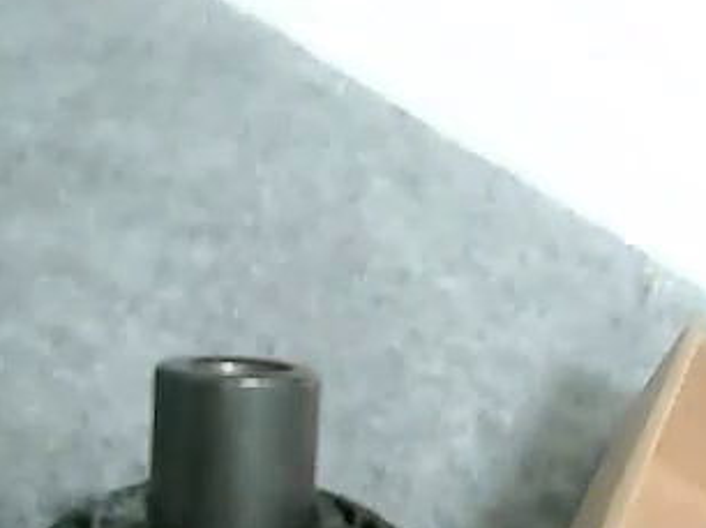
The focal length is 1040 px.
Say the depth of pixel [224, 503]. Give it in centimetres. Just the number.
10.5
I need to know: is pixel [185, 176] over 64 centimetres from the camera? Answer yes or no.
No
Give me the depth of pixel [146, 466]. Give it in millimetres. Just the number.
270
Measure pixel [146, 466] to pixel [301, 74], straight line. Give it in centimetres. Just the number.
28.3
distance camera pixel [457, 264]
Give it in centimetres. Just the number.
41.7
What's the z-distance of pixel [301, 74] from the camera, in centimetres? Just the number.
51.1
